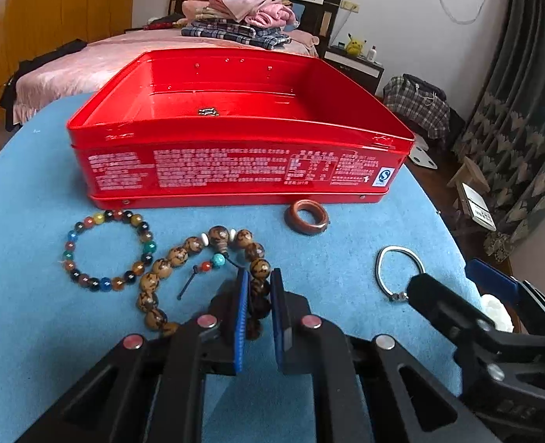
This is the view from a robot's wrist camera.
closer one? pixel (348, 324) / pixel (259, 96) pixel (348, 324)
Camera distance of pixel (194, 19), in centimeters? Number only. 98
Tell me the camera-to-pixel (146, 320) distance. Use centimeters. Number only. 10
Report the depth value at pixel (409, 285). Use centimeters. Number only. 10
